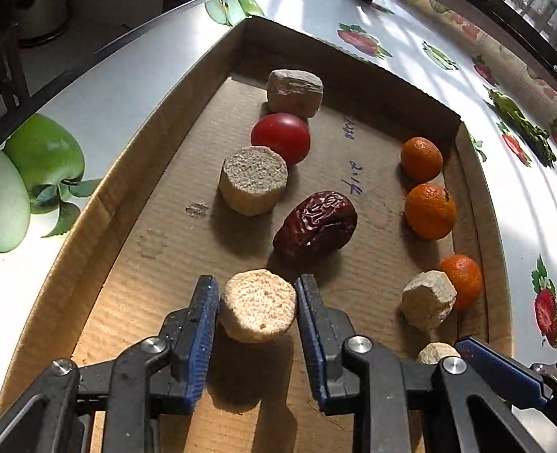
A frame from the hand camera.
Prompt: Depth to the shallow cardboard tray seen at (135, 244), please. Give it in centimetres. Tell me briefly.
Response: Depth: 13.3 centimetres.

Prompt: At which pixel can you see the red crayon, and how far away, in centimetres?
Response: The camera can't see the red crayon from here.

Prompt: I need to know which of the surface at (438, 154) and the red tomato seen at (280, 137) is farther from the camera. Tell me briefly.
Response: The surface at (438, 154) is deeper.

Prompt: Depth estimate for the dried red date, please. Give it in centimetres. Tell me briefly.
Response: Depth: 13.6 centimetres.

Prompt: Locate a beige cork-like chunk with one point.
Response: (257, 312)

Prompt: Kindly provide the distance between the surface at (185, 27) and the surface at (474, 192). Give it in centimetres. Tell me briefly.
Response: 24.6 centimetres

